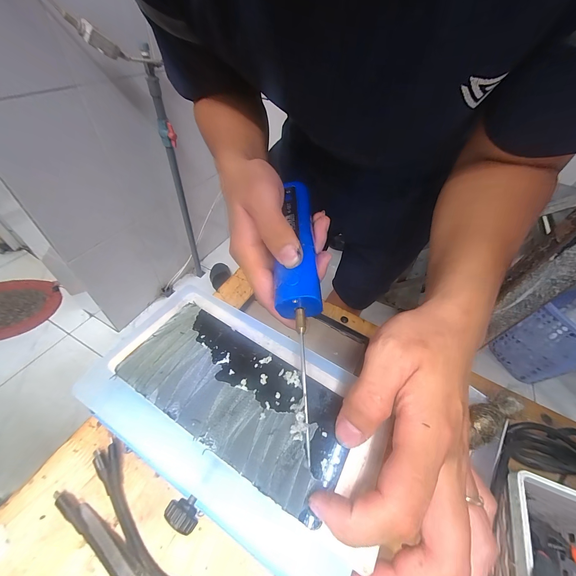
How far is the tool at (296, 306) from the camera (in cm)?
20.1
